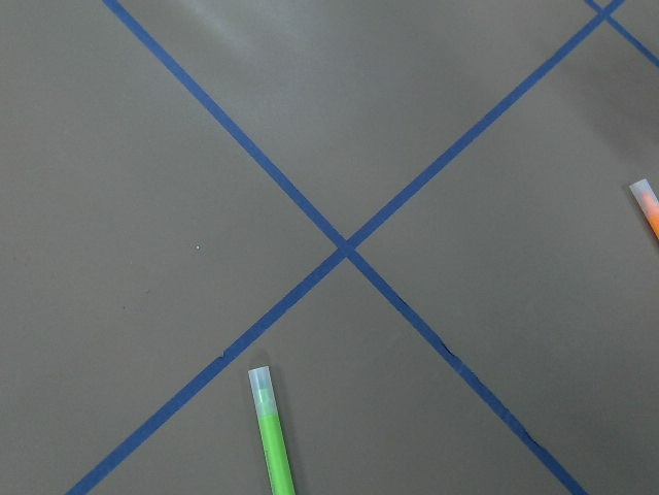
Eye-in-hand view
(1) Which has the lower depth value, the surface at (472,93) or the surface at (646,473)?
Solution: the surface at (646,473)
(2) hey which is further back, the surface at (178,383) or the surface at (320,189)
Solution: the surface at (320,189)
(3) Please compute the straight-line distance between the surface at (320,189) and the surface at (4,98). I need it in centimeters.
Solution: 27.8 centimeters
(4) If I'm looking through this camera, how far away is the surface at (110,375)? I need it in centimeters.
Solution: 35.7 centimeters
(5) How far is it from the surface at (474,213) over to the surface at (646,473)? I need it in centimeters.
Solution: 25.9 centimeters
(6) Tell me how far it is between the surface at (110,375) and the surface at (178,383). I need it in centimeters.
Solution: 5.0 centimeters
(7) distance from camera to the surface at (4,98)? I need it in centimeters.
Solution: 40.2 centimeters
